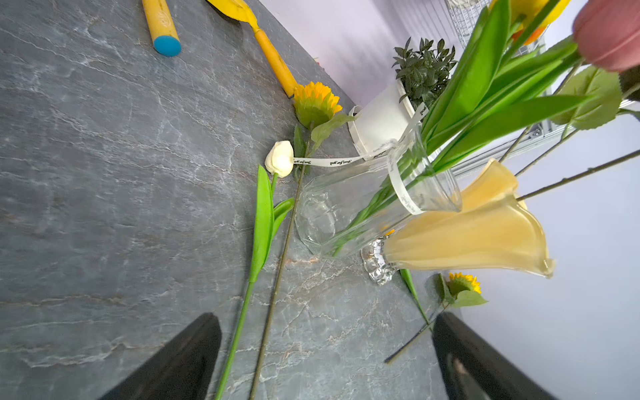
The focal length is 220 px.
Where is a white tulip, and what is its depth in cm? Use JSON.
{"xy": [279, 158], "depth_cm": 28.1}
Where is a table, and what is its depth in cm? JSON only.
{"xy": [104, 174], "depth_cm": 17.4}
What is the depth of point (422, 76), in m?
0.42
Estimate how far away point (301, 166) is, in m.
0.34
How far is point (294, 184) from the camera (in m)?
0.33
